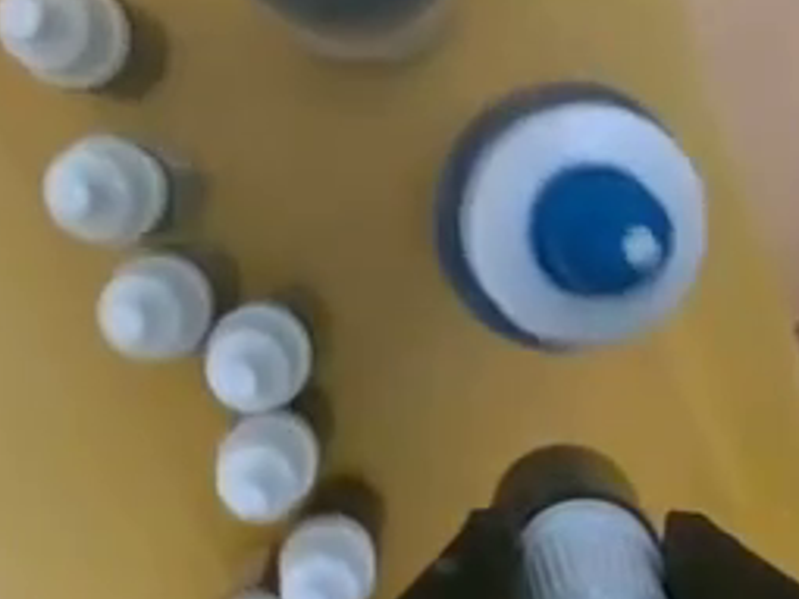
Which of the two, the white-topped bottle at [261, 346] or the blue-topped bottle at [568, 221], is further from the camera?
The white-topped bottle
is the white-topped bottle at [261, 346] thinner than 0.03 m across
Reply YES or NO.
YES
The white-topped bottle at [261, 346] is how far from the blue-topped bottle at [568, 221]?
0.082 m
